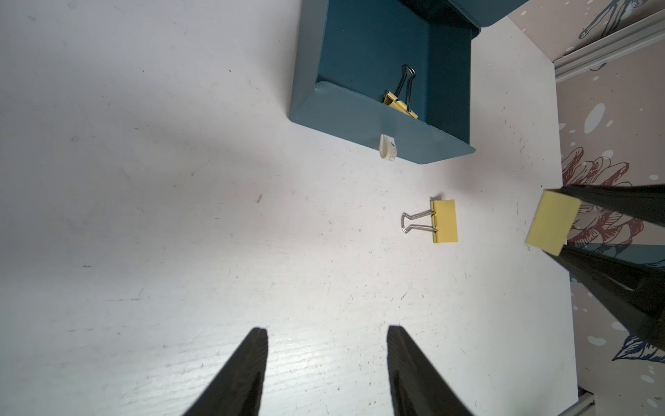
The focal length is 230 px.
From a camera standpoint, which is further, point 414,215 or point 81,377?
point 414,215

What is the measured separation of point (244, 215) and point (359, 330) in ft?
0.50

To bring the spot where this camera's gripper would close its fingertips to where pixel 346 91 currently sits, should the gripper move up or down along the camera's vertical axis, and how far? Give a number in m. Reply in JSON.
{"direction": "up", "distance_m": 0.124}

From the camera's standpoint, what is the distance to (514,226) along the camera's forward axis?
40.8 centimetres

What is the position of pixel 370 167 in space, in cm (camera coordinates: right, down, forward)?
(4.7, -3.7, 26.0)

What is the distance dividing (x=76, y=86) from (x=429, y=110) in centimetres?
32.6

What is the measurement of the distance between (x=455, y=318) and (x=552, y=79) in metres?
0.62

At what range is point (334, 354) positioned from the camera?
217 millimetres

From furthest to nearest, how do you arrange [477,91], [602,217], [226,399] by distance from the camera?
[602,217], [477,91], [226,399]

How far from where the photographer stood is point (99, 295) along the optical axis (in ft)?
0.47

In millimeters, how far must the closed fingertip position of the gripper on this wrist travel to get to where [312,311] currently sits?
123

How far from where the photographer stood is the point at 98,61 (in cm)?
15.4

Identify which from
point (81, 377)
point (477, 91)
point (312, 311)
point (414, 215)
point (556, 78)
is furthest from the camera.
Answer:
point (556, 78)

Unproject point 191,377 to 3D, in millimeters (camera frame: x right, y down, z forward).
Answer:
(-96, 113, 162)

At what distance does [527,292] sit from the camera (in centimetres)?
40.9

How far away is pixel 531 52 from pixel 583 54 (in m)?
0.19

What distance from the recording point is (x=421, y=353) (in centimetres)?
7.7

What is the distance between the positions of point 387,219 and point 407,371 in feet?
0.65

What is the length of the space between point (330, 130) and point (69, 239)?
0.656ft

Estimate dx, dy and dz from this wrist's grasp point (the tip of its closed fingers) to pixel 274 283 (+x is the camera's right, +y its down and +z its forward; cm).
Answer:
(-4.5, 1.3, 10.1)

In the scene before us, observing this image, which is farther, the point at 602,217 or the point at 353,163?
the point at 602,217

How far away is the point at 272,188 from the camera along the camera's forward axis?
20.3 centimetres

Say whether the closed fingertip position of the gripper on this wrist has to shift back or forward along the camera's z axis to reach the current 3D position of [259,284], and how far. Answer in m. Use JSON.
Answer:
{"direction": "forward", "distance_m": 0.095}

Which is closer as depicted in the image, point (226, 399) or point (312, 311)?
point (226, 399)

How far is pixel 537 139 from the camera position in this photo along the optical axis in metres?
0.49

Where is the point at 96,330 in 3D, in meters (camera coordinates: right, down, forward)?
(-0.141, 0.072, 0.142)

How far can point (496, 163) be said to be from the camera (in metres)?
0.40
